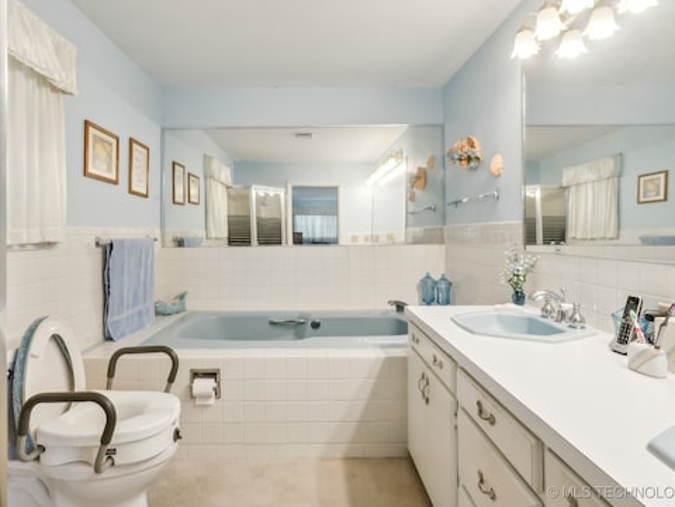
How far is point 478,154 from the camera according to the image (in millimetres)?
2592

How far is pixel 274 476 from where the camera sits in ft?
6.34

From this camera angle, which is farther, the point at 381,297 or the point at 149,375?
the point at 381,297

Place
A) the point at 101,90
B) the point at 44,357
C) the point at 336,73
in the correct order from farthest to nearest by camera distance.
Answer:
the point at 336,73 > the point at 101,90 > the point at 44,357

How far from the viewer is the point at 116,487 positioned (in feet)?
4.32

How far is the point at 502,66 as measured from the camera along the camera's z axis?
2309 mm

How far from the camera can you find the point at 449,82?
10.2 ft

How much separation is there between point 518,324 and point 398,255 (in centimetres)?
158

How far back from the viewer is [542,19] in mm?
1741

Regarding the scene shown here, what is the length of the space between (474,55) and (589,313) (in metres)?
1.88

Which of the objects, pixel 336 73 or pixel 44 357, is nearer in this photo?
pixel 44 357

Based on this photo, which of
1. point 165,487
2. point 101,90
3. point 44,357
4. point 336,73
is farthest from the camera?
point 336,73

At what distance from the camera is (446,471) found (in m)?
1.42

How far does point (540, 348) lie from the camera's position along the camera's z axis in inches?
50.6

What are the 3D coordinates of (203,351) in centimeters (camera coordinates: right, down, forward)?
(-75, 54, 212)

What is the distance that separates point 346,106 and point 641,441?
292 cm

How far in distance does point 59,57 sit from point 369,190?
2.30m

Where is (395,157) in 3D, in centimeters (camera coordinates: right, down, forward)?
(48, -82, 336)

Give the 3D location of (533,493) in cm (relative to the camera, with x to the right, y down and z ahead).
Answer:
(41, 51, 86)

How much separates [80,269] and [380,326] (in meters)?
2.10

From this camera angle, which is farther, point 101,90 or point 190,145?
point 190,145

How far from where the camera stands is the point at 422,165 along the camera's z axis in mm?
3283

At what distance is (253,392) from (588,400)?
161cm
